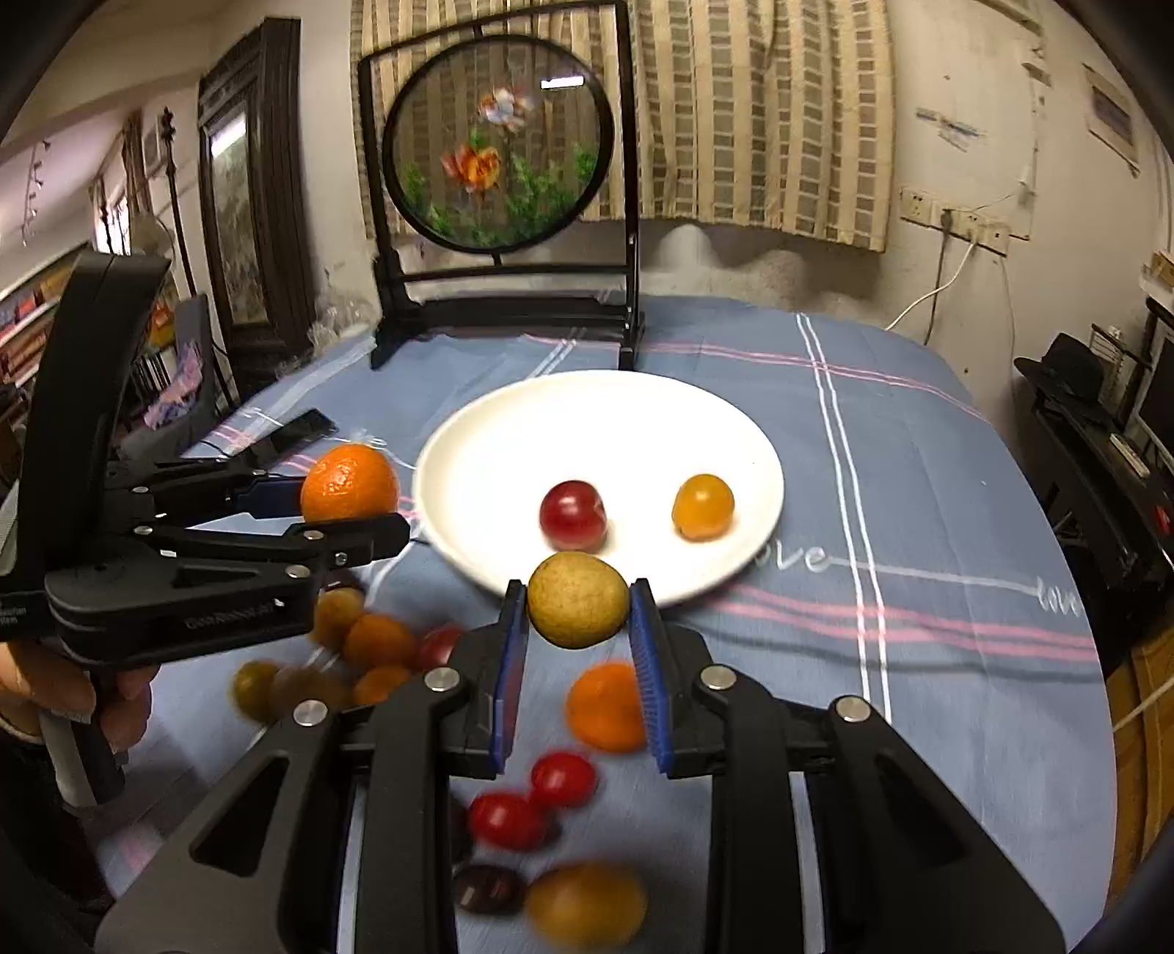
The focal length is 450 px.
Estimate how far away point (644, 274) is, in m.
1.09
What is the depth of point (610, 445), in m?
0.37
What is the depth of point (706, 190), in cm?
83.2
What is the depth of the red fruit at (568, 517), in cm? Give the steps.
Actual size ≈ 4.1 cm
Opposite edges: (538, 517), (606, 517)
Size in pixels = 606 − 538 = 68 px
Depth = focal length × actual size / size in pixels = 450 × 4.1 / 68 = 27.1 cm
